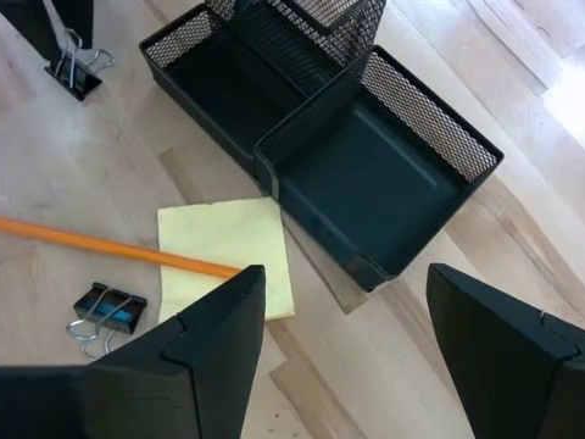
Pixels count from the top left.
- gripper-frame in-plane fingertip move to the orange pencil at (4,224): Left: 198 millimeters, down: 31 millimeters.
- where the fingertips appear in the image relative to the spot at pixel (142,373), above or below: Above.
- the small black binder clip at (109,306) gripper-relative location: Left: 129 millimeters, down: 70 millimeters, forward: 95 millimeters.
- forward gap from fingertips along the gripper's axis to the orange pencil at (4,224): 121 millimeters.
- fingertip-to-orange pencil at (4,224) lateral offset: Left: 198 millimeters.
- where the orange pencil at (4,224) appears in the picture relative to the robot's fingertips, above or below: Above.
